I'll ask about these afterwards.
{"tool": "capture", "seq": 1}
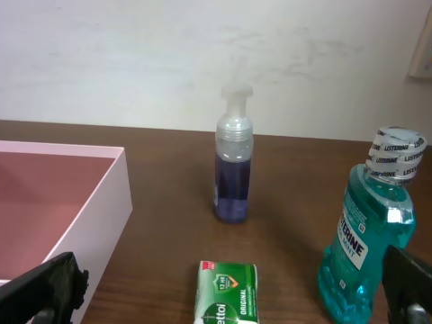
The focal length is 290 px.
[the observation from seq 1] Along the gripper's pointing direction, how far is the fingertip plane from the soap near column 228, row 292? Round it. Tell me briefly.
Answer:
About 11 centimeters along the axis.
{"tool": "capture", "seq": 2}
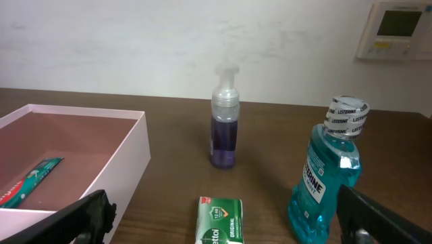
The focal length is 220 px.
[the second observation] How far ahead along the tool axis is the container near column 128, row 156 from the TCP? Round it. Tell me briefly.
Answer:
Approx. 17 centimeters.
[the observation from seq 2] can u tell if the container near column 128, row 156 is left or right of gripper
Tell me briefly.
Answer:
Confirmed: left.
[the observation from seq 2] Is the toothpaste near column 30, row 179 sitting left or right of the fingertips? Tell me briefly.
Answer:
Hmm, left.
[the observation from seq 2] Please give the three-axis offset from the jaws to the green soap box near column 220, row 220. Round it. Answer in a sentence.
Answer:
Shift 1 centimeter to the right, 13 centimeters down and 11 centimeters forward.
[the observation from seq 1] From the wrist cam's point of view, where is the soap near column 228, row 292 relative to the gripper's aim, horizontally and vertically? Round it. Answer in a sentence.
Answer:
1 centimeter to the right and 13 centimeters down should do it.
